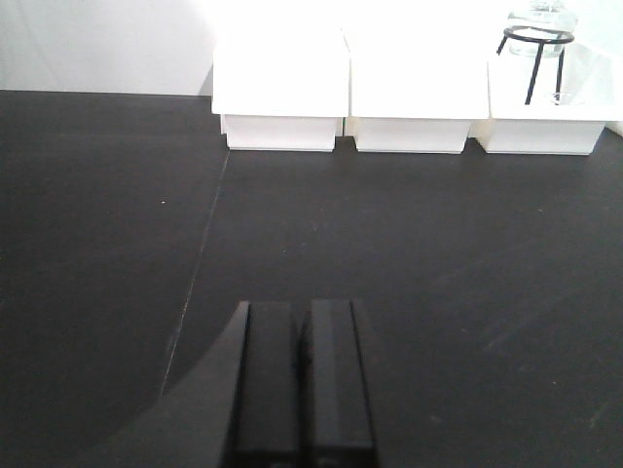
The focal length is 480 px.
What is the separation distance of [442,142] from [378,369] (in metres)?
0.527

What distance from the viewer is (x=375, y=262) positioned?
0.394m

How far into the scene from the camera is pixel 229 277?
373 mm

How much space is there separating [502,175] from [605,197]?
0.101 meters

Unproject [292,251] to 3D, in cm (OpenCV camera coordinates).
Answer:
(-0.5, 3.2, 40.5)

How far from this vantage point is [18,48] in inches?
27.98

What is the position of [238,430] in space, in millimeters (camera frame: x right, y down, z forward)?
(-9, 33, 74)

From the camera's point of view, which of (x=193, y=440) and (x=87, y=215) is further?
(x=87, y=215)

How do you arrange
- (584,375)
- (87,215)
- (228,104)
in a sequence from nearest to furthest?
(584,375)
(87,215)
(228,104)

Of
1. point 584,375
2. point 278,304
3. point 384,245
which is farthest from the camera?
point 384,245

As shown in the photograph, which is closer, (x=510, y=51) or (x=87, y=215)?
(x=87, y=215)

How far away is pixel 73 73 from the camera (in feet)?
2.401

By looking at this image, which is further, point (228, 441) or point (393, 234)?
point (393, 234)

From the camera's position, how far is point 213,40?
2.331 ft

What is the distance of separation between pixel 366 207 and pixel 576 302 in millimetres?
194

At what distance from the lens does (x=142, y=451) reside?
64 millimetres

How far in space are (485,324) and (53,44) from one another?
693 mm

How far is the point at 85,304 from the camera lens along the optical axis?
34.3 centimetres

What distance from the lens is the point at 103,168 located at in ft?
1.728

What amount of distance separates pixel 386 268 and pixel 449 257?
5.7 cm

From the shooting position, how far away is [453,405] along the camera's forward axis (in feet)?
0.916

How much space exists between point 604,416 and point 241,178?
1.212 feet

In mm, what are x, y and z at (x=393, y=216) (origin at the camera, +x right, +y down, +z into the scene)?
(91, 4, 457)
